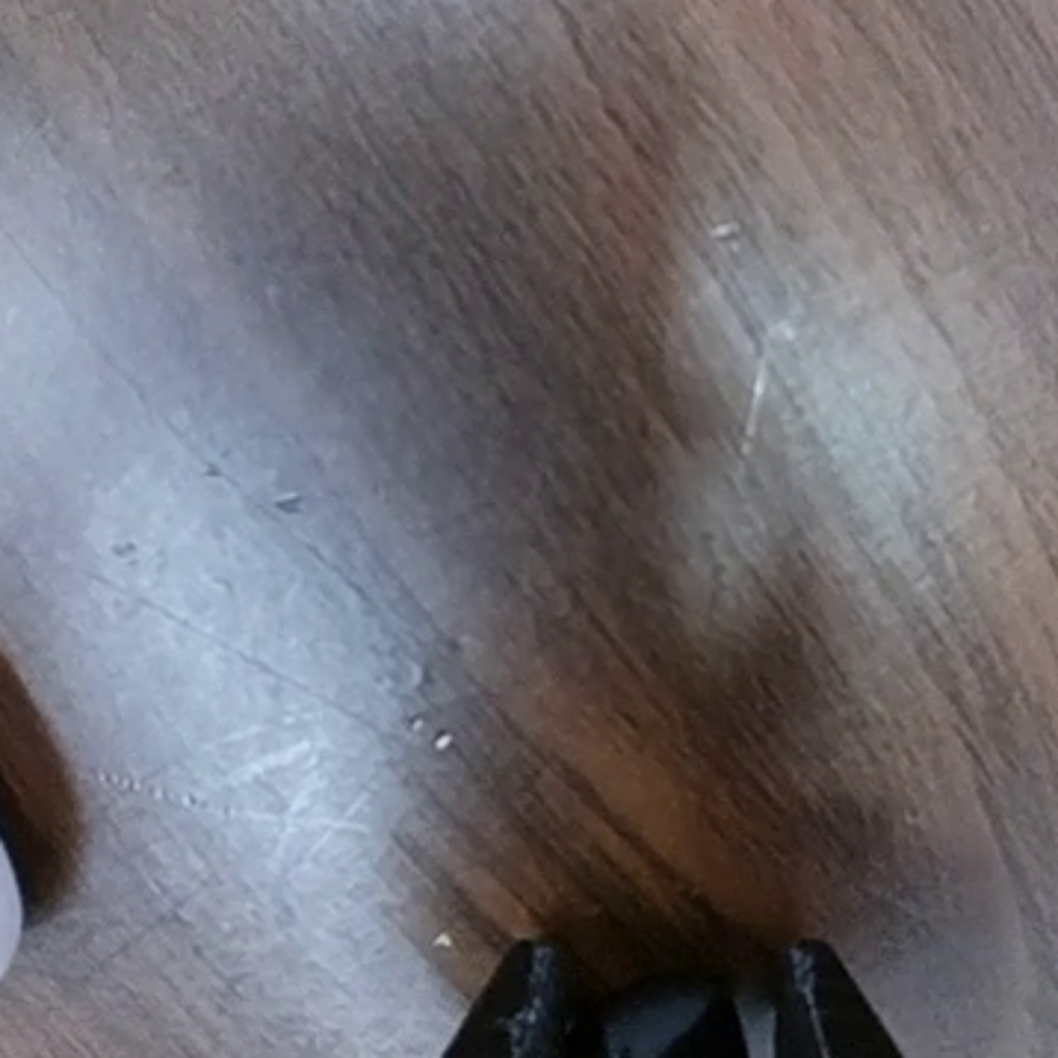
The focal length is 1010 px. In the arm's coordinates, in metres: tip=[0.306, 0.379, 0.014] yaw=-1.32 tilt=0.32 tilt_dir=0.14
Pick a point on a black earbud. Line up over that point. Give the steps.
Black earbud: pixel (657, 1053)
Where the gripper would land: (671, 991)
Gap right in the picture ≈ -0.002 m
Gap up in the picture ≈ -0.003 m
Picture right, in the arm's axes = (cos(yaw), sin(yaw)) = (cos(-1.32), sin(-1.32)) = (0.248, -0.969)
Picture up, in the arm's axes = (-sin(yaw), cos(yaw)) = (0.969, 0.248)
Move = gap right * picture right + gap up * picture up = -0.002 * (0.248, -0.969) + (-0.003) * (0.969, 0.248) = (-0.003, 0.001) m
Target = tip + move = (0.306, 0.379) + (-0.003, 0.001) = (0.303, 0.380) m
Distance to move = sqrt((-0.003)^2 + 0.001^2) = 0.003 m
Already lined up (within 0.02 m)? 0.003 < 0.02, so yes
